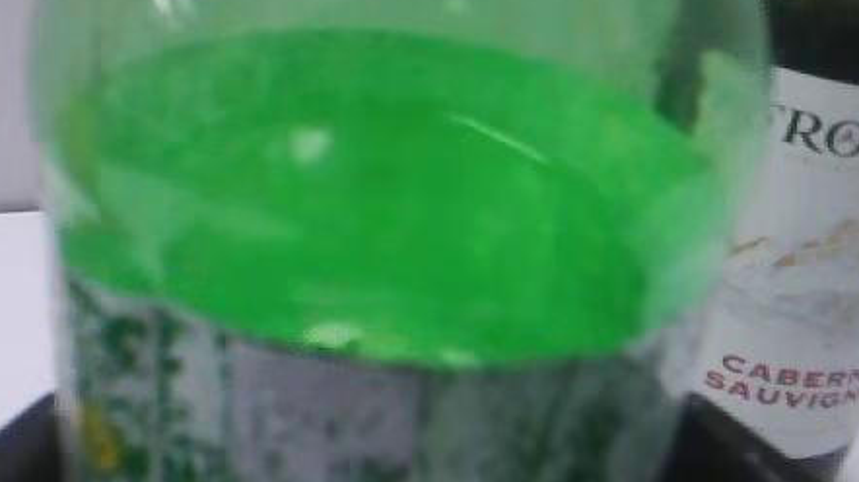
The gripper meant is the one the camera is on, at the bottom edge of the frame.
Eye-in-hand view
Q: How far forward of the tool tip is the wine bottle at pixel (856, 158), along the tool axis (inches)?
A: 2.7
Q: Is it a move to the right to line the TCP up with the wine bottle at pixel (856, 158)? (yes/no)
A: Yes
